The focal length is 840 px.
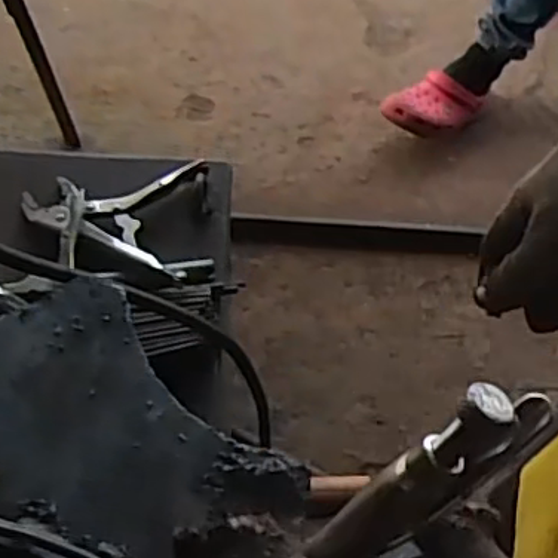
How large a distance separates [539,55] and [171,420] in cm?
160.6

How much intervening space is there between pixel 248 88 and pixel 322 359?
1.981ft

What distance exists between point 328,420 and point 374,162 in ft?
1.658

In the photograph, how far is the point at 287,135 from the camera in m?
1.575

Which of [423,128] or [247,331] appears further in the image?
[423,128]

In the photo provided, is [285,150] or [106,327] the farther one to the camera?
[285,150]

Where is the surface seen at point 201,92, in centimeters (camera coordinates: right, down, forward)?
(-14.8, -35.5, 163.5)

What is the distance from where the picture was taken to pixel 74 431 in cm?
37.3

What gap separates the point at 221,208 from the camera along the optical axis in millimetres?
813

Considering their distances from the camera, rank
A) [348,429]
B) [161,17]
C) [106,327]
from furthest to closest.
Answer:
[161,17]
[348,429]
[106,327]

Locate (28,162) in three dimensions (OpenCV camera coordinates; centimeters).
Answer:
(-24.1, -11.2, 82.8)

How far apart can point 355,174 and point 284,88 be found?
0.250m

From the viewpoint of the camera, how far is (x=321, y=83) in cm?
165.8

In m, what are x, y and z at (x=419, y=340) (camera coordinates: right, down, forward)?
(0.225, 0.098, 1.334)

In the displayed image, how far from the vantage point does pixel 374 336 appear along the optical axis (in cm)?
134.4

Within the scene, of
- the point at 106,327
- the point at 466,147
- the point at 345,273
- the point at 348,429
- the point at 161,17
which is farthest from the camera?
the point at 161,17

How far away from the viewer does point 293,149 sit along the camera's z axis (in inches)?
61.08

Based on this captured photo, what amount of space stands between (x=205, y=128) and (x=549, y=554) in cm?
133.8

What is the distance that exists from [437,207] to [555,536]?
1.224 metres

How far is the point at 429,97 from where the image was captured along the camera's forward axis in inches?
58.76

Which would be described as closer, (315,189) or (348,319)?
(348,319)

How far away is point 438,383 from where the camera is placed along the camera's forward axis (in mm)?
1299

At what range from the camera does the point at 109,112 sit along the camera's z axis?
1.561 metres
